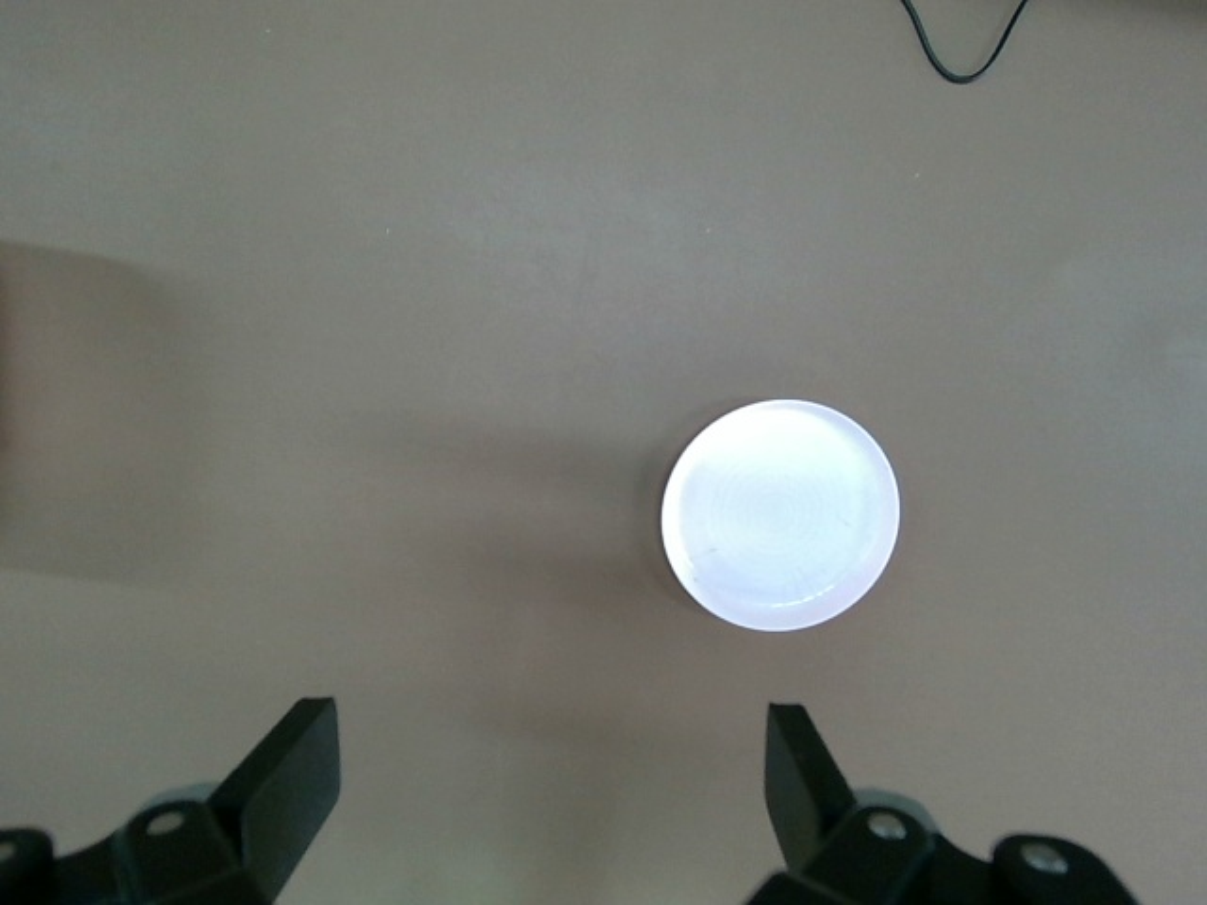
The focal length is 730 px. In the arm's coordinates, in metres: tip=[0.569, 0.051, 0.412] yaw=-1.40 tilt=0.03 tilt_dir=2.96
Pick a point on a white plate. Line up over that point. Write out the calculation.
White plate: pixel (781, 504)
Spot straight below the gripper: (594, 457)
Error right in the image ≈ 0.148 m
Error up in the image ≈ -0.041 m
Image right, in the arm's axes = (cos(yaw), sin(yaw)) = (cos(-1.40), sin(-1.40)) = (0.170, -0.985)
Image up, in the arm's axes = (-sin(yaw), cos(yaw)) = (0.985, 0.170)
Move = error right · image right + error up · image up = 0.148 · (0.170, -0.985) + (-0.041) · (0.985, 0.170) = (-0.015, -0.153) m
Target = tip + move = (0.569, 0.051) + (-0.015, -0.153) = (0.554, -0.102) m
Distance to move = √((-0.015)² + (-0.153)²) = 0.154 m
Lined up to begin with (within 0.02 m)? 0.154 ≥ 0.02, so no
